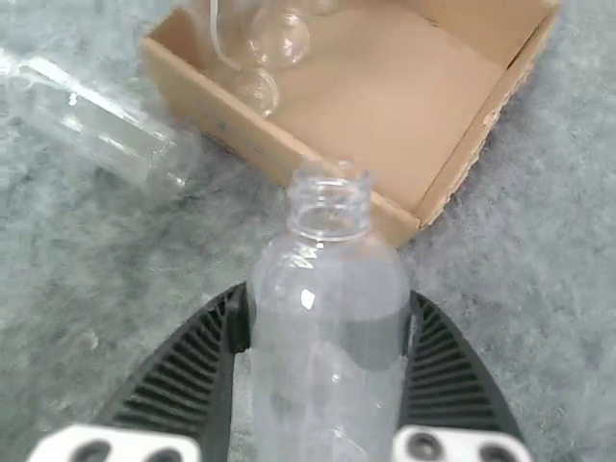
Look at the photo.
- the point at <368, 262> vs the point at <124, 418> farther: point at <368, 262>
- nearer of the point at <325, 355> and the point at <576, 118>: point at <325, 355>
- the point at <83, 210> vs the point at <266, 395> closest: point at <266, 395>
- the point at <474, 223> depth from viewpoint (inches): 9.8
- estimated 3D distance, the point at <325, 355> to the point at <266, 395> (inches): 1.0
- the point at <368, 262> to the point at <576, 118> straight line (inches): 9.1
